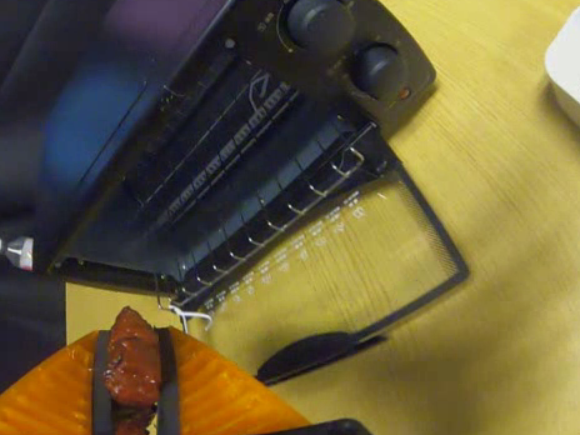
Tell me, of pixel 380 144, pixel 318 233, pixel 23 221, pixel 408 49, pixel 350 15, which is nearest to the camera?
pixel 350 15

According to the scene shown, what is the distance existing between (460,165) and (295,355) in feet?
0.71

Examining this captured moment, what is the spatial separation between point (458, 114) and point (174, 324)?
400mm

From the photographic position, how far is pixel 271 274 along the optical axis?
1.286 ft

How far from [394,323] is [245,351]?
0.529 feet

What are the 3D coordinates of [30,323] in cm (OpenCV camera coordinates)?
(-64.6, 34.8, 89.2)

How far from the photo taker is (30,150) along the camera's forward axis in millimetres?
741

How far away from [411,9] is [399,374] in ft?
1.15

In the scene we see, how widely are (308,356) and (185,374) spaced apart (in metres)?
0.24

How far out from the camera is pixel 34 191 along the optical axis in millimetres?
803

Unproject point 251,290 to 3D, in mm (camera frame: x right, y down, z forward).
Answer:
(-35, 83, 405)

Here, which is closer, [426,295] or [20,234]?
[426,295]

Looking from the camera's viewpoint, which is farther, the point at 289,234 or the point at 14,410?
the point at 289,234

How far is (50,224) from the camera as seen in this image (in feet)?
0.99

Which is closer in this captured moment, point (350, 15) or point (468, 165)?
point (350, 15)

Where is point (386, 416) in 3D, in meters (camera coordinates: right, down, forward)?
(0.089, 0.167, 0.267)

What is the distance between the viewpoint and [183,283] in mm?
414

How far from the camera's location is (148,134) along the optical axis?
0.725 feet

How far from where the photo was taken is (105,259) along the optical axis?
0.36 metres

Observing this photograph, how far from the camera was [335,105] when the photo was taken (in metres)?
0.27

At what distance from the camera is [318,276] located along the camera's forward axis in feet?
1.16

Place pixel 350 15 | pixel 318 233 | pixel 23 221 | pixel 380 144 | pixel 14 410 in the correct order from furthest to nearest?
pixel 23 221
pixel 318 233
pixel 380 144
pixel 350 15
pixel 14 410
